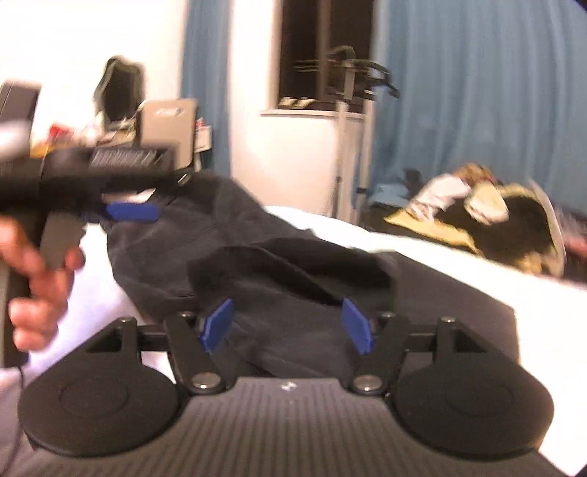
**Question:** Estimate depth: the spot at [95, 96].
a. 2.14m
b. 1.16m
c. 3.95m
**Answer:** b

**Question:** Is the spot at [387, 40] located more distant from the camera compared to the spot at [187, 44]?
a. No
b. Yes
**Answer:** a

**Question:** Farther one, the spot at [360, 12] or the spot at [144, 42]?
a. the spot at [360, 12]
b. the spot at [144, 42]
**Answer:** b

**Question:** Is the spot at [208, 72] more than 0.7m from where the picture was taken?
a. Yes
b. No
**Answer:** a

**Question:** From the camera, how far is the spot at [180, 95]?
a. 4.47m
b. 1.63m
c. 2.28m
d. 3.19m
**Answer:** b

